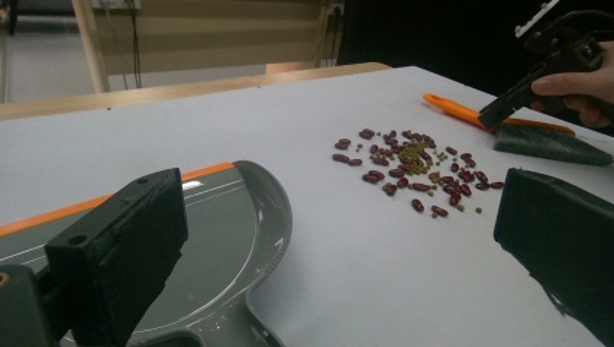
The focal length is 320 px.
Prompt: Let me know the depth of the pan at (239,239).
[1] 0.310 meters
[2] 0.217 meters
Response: [2]

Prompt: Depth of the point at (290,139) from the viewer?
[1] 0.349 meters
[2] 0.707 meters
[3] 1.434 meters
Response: [1]

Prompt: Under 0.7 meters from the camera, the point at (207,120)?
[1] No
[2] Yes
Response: [2]

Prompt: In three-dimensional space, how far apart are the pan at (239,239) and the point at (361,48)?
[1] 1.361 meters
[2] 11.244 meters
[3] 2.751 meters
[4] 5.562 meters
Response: [1]

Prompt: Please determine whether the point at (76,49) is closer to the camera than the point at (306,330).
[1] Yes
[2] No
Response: [2]

